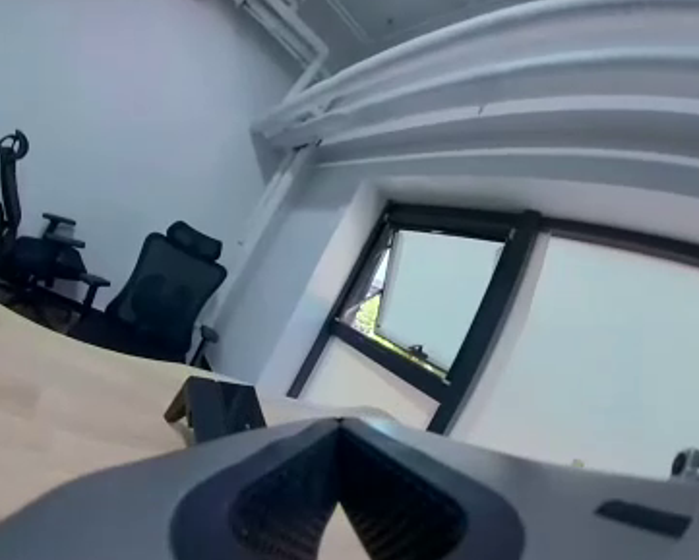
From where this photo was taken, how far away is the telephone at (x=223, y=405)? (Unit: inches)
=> About 14 in
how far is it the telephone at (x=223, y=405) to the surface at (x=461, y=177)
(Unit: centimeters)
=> About 125 cm
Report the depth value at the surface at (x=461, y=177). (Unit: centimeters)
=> About 121 cm
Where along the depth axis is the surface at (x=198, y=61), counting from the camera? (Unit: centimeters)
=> About 172 cm
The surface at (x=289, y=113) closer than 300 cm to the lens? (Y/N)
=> Y
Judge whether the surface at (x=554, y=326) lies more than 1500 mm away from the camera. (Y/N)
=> N
